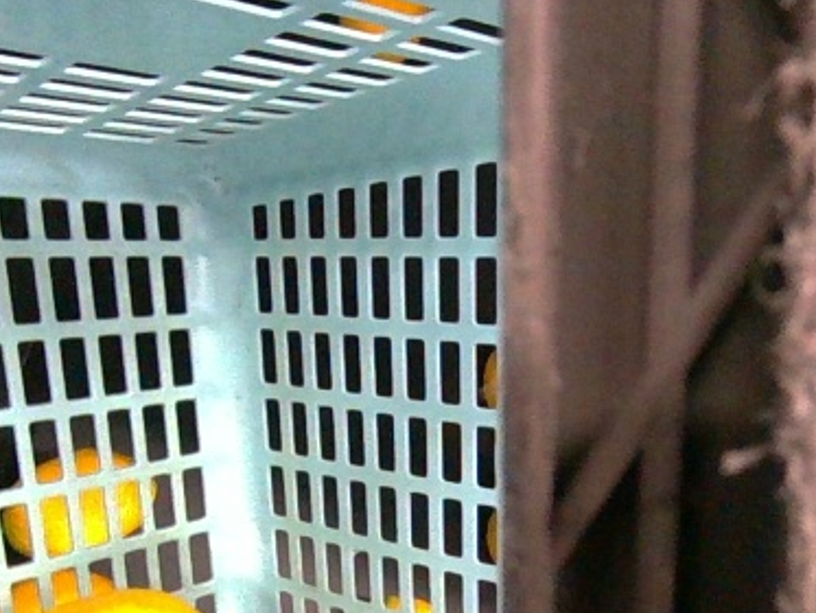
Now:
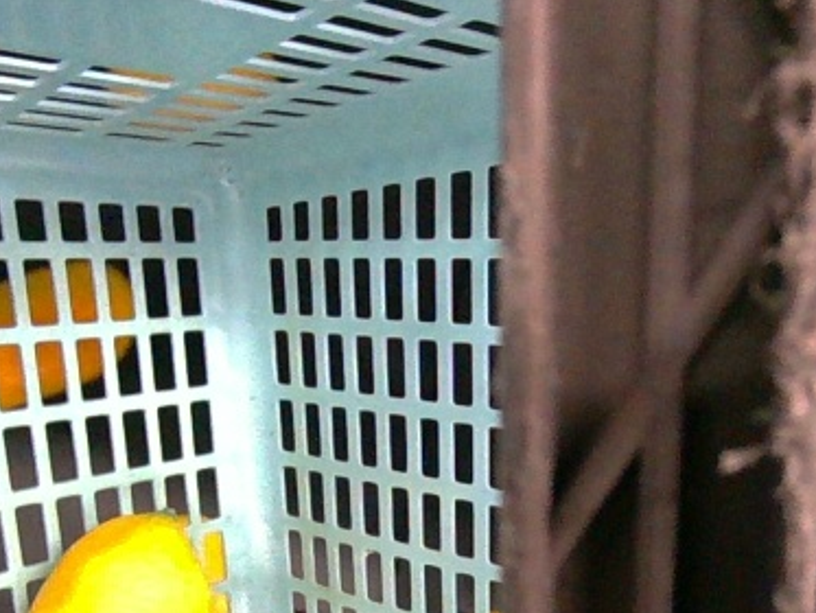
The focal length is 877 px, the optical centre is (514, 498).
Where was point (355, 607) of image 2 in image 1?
[343, 607]
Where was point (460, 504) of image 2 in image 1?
[448, 503]
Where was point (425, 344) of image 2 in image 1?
[412, 343]
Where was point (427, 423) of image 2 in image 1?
[415, 422]
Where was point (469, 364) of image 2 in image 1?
[456, 363]
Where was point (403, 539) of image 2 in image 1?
[391, 538]
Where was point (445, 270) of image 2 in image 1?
[432, 268]
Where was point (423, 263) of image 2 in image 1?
[410, 262]
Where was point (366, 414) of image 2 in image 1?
[353, 413]
